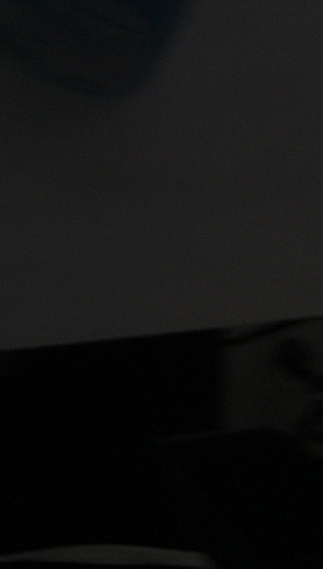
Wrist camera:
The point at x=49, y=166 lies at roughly 11 in from the camera.
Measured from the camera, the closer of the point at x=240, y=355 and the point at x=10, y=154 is the point at x=10, y=154.
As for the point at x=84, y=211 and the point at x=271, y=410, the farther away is the point at x=271, y=410.
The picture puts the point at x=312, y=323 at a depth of 42 in.
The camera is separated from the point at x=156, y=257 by 12 in.
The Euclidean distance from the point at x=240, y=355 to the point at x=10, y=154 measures 34 in.
